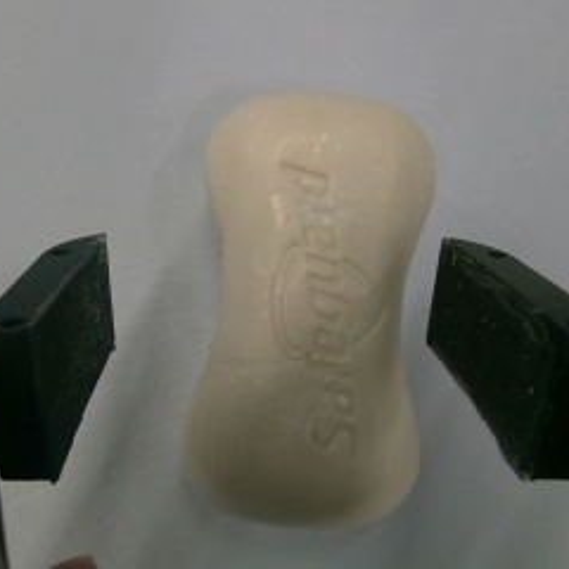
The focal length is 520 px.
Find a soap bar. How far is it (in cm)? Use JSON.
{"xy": [299, 427], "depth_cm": 10.0}
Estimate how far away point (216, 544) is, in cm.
12.8
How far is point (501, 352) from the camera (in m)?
0.085
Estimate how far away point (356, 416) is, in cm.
10.0
